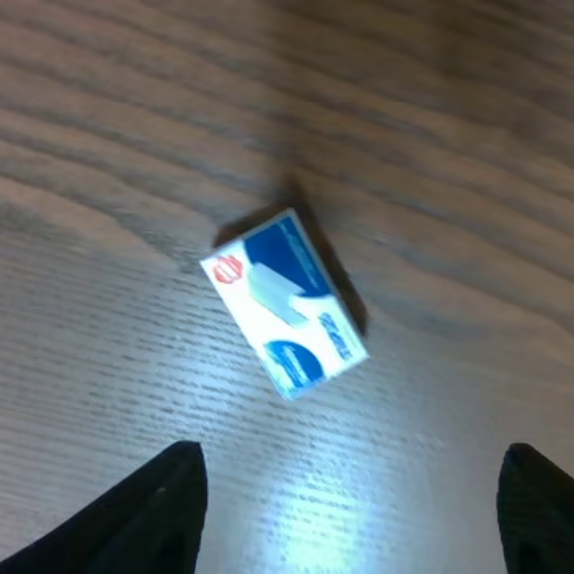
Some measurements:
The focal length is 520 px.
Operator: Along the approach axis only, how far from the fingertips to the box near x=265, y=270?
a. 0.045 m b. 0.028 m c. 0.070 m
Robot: c
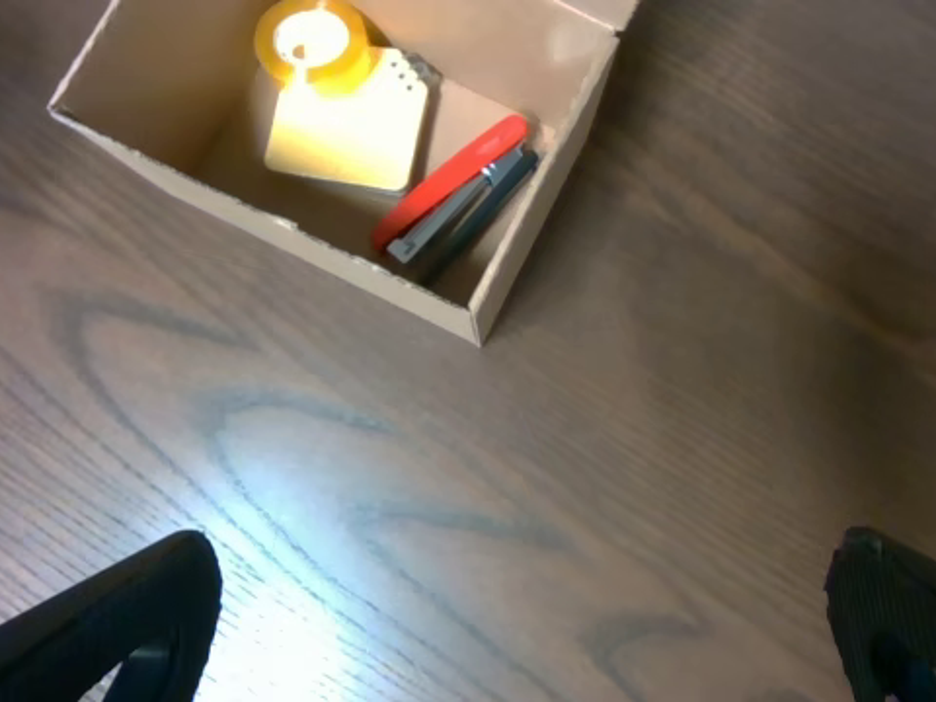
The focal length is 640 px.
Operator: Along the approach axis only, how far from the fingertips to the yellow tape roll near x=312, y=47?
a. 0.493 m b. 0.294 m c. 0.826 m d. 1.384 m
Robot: b
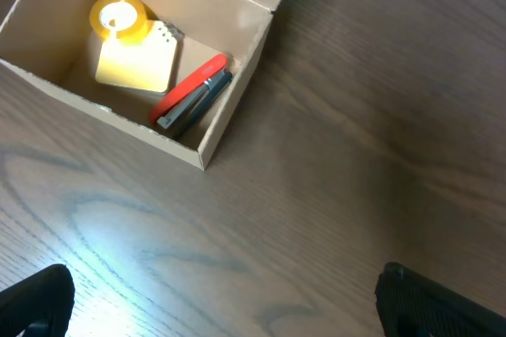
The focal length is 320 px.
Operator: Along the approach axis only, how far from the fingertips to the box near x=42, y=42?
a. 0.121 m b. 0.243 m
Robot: b
